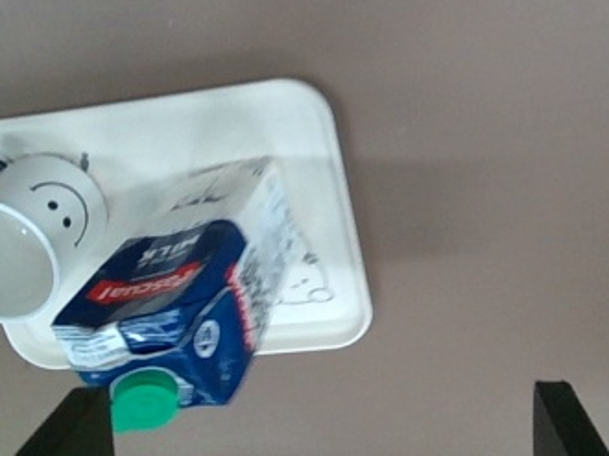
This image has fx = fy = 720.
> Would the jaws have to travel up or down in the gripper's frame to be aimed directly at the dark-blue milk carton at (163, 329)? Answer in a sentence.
In gripper coordinates, the vertical direction toward the dark-blue milk carton at (163, 329) is down.
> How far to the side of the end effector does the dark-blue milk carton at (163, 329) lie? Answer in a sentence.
Laterally, the dark-blue milk carton lies away from the gripper tips by 8.1 centimetres left.
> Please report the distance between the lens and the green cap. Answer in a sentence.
From where the picture was taken, the green cap is about 33.4 centimetres away.
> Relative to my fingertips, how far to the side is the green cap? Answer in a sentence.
The left/right displacement of the green cap relative to the tool tip is 9.2 centimetres left.
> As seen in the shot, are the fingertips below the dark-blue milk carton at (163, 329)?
Yes.
